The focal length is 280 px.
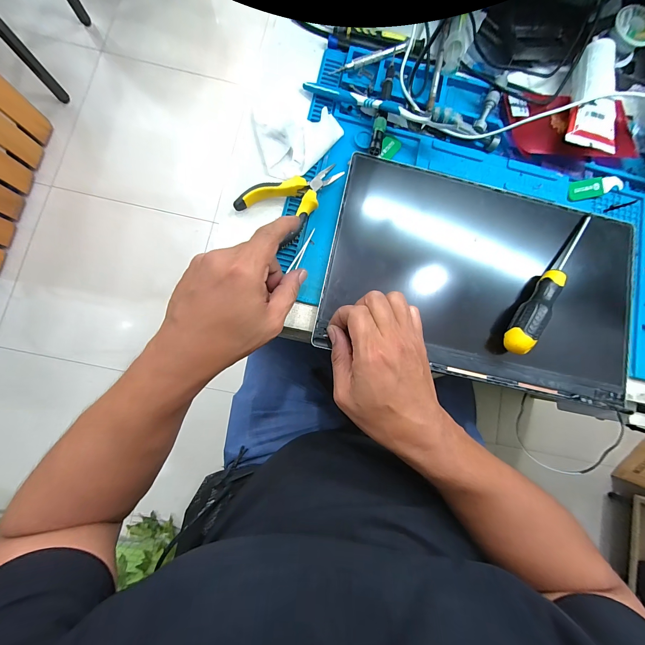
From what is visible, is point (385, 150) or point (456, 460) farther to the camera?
point (385, 150)

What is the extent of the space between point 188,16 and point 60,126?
720 mm

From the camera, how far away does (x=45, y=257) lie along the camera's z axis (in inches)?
40.42

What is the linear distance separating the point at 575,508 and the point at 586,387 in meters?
1.21

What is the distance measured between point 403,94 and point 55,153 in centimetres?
135.2

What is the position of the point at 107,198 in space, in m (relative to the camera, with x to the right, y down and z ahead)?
(-0.850, -0.488, 1.102)

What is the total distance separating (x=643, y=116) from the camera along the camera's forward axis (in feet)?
1.18

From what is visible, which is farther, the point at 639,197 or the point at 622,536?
the point at 622,536

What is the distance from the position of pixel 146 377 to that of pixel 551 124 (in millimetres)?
524

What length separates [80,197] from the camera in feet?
3.46

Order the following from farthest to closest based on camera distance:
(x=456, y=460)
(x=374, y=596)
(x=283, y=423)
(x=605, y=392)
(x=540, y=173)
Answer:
(x=283, y=423)
(x=540, y=173)
(x=605, y=392)
(x=456, y=460)
(x=374, y=596)

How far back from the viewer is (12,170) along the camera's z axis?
0.96 meters

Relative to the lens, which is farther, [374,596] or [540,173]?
[540,173]

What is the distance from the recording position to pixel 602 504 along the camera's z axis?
1.04 m

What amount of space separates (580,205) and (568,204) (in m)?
0.01

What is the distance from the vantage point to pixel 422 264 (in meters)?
0.73

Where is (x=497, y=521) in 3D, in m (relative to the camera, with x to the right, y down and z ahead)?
(0.156, 0.178, 0.249)

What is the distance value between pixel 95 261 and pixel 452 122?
50.83 inches

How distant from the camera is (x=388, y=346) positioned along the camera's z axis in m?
0.23

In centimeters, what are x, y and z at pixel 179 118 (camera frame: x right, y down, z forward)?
(-59.9, -85.6, 116.8)

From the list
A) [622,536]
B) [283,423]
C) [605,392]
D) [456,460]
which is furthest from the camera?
[622,536]

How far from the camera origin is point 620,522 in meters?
1.00

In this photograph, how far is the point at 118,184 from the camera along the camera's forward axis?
1141mm
